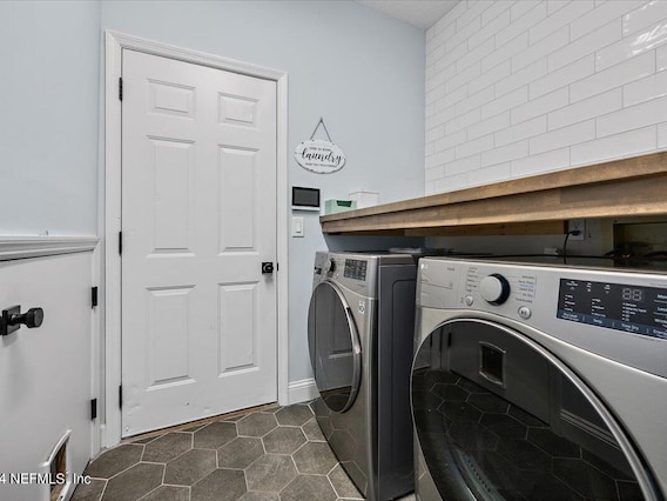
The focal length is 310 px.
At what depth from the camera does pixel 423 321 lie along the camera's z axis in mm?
920

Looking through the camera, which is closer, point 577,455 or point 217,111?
point 577,455

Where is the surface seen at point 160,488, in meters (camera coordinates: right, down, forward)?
(-0.66, 0.91, 1.21)

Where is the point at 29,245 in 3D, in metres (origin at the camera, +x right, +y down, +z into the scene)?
(-0.79, -0.01, 0.83)

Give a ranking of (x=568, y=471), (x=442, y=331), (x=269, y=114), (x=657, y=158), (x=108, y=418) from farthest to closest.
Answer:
(x=269, y=114) > (x=108, y=418) > (x=442, y=331) > (x=568, y=471) > (x=657, y=158)

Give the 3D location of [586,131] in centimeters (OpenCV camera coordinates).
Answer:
(112, -53, 137)

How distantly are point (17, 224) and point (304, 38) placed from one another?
1.75 meters

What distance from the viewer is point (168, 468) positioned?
1322 mm

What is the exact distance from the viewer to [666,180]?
495 millimetres

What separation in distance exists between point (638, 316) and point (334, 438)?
1.26 metres

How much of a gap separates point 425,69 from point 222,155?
5.32 feet

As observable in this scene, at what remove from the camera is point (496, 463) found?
2.37 feet

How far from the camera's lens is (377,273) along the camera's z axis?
1.13 m

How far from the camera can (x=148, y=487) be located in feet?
4.01

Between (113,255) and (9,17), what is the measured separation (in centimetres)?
96

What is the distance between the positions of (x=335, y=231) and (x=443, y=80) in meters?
1.33

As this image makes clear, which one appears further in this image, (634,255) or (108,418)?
(108,418)

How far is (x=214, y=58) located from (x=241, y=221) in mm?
874

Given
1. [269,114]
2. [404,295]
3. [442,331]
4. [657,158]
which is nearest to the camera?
[657,158]

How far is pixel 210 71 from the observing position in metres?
1.70

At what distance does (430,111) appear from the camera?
2264mm

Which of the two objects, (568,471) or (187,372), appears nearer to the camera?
(568,471)

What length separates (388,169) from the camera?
2183 millimetres
